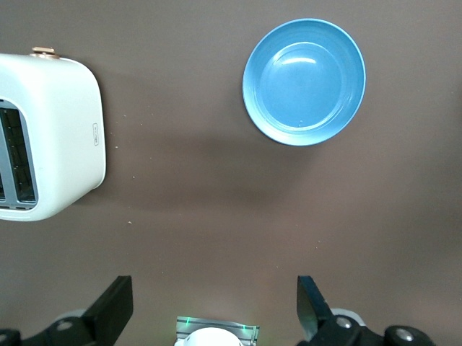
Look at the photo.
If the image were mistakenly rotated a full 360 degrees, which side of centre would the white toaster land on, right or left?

left

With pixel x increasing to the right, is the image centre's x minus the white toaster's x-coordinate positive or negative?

positive

